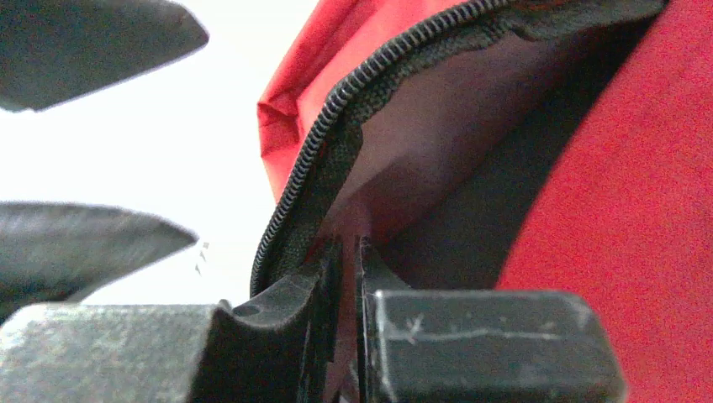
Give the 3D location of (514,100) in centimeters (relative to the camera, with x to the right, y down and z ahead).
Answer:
(6.0, -3.9, 14.3)

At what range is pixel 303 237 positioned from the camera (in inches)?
4.60

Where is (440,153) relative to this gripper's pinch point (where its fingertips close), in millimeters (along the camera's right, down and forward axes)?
(37, -38, 0)

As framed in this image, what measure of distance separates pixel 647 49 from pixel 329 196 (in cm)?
12.4

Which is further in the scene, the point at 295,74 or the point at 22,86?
the point at 295,74

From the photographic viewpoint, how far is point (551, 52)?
12.6 centimetres

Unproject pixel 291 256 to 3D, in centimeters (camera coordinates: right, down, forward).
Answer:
(-2.3, 1.8, 11.9)

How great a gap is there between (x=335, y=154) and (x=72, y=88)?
0.09 m

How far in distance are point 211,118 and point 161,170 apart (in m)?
0.13

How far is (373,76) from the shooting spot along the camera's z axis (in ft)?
0.32

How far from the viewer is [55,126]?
0.56m

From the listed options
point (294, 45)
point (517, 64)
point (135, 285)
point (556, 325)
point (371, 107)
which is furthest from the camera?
point (135, 285)

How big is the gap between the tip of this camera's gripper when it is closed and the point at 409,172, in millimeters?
39

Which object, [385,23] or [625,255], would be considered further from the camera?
[385,23]

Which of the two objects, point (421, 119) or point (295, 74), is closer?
point (421, 119)

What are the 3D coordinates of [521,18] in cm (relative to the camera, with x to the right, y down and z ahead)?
(4.6, -5.2, 10.4)

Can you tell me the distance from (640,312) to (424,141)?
96 millimetres

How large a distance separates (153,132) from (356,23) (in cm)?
45.0

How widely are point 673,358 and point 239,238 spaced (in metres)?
0.57

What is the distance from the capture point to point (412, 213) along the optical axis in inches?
7.00

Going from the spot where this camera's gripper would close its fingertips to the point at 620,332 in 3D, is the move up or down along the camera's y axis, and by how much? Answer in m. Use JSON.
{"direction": "down", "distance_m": 0.029}

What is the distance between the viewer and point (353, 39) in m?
0.35

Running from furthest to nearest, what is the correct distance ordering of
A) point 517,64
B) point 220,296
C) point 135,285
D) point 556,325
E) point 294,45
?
point 135,285, point 220,296, point 294,45, point 517,64, point 556,325

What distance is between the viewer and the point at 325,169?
0.11 m

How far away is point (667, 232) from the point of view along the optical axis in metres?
0.12

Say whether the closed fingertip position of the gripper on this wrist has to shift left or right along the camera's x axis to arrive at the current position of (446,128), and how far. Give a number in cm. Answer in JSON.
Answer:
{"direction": "right", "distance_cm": 3.7}

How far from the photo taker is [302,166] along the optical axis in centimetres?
10.5
